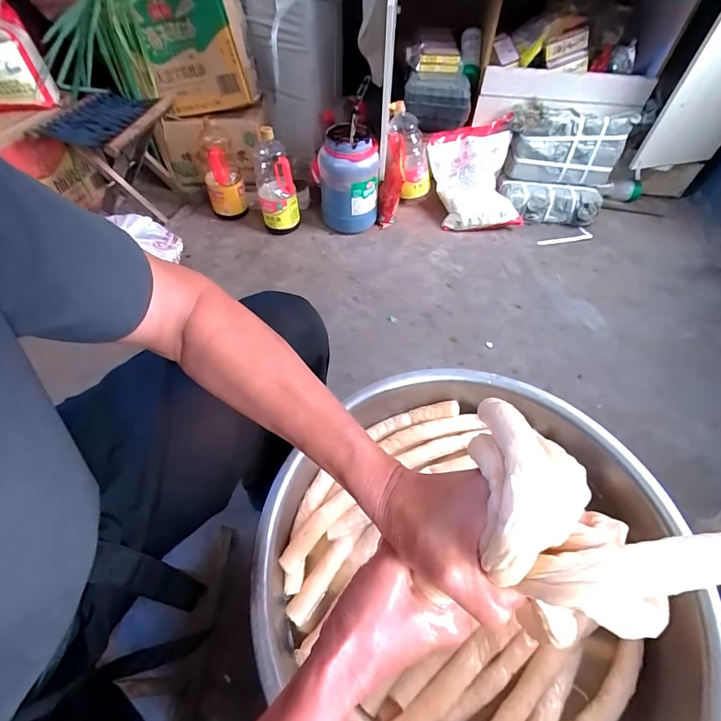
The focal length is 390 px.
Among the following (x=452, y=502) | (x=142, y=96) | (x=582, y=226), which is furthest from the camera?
(x=582, y=226)

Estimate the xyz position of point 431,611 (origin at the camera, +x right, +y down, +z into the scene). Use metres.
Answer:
(0.045, 0.158, 0.245)

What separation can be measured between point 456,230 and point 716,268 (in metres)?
0.77

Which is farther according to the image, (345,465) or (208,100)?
(208,100)

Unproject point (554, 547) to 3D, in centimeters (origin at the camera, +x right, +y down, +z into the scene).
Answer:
(9.8, 9.5, 19.6)

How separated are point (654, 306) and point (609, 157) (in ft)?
1.49

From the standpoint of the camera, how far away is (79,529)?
262mm

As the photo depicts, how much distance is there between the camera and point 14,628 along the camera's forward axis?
220 millimetres

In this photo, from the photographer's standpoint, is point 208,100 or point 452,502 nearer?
point 452,502

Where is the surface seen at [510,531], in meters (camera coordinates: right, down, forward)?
(0.072, 0.082, 0.186)

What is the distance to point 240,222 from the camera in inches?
48.23

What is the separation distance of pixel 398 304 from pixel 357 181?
34.6 centimetres

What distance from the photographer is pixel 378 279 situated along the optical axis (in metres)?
1.07

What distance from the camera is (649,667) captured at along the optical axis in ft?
1.23

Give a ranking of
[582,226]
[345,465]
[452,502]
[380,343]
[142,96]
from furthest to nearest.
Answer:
[582,226] → [142,96] → [380,343] → [345,465] → [452,502]

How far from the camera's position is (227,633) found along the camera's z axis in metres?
0.64

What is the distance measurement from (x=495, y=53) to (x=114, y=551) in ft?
4.50

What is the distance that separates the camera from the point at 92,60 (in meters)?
1.02

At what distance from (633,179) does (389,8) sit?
0.93 metres

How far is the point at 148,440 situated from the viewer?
0.38 metres

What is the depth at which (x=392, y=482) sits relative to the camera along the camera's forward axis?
0.26m

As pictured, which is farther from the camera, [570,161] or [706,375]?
[570,161]

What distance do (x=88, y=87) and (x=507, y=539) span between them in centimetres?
140.0
